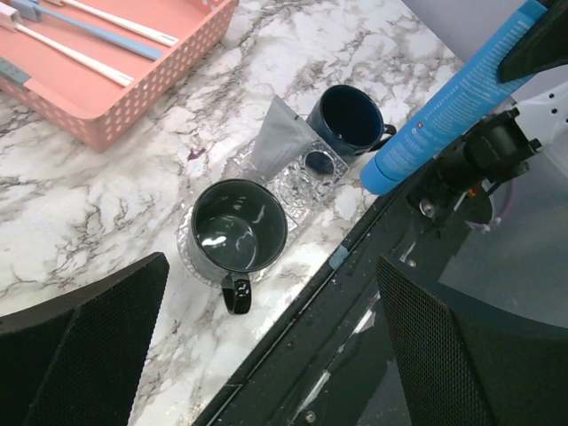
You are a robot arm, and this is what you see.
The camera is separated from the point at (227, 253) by 15 in.
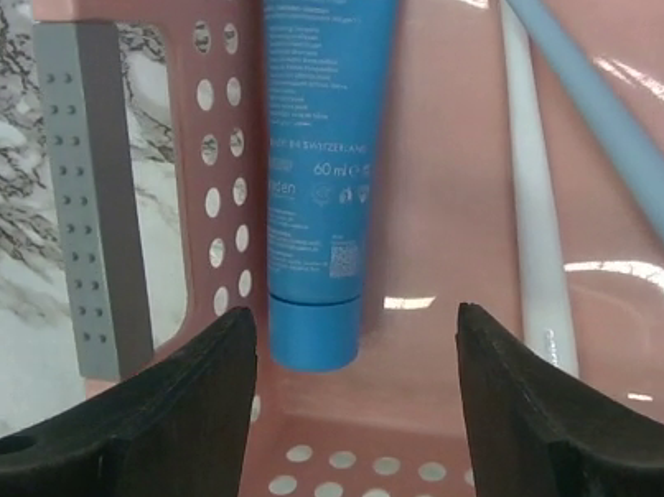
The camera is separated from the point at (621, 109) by 7 in.
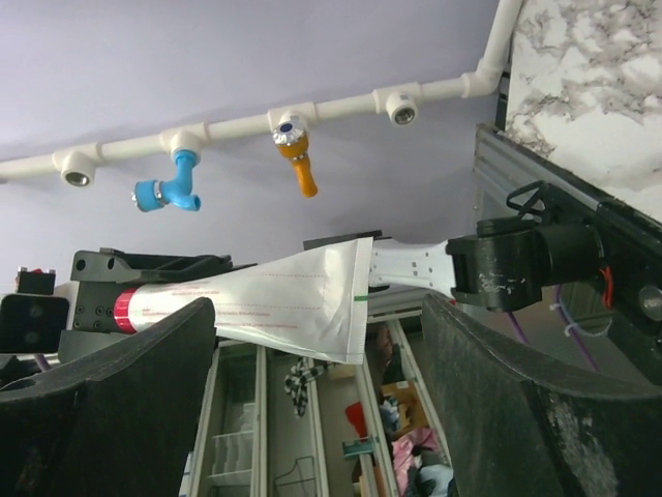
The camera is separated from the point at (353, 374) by 106 in.
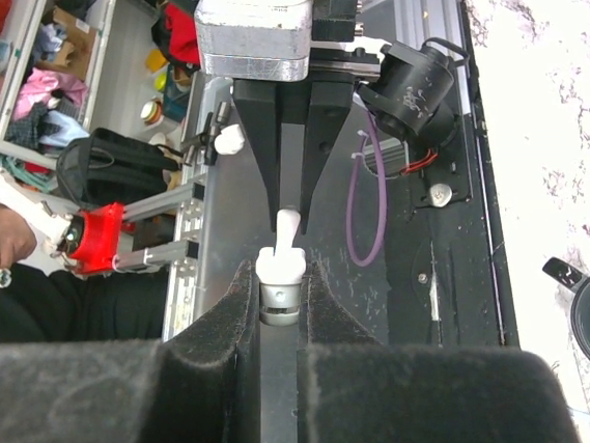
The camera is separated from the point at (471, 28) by 20 in.
